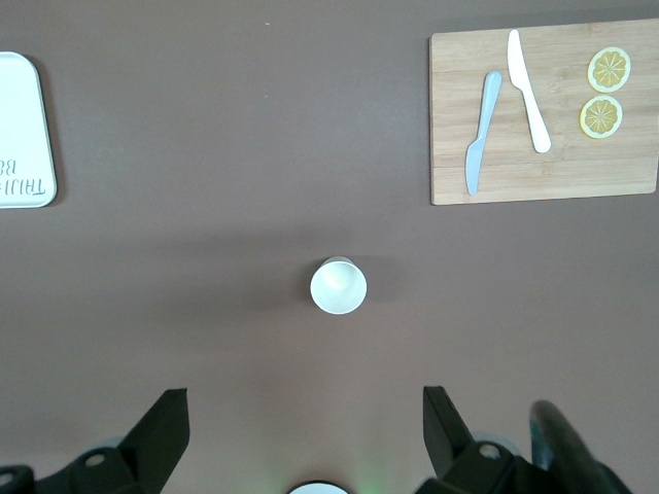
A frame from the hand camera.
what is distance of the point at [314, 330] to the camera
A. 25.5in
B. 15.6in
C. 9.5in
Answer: A
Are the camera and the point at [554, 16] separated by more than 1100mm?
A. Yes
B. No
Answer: B
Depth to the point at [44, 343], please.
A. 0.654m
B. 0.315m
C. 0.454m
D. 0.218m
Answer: A
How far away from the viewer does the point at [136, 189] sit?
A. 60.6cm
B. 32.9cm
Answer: A
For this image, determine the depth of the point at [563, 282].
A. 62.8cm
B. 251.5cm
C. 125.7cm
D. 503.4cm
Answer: A
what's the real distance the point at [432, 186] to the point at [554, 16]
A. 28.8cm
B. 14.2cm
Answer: A
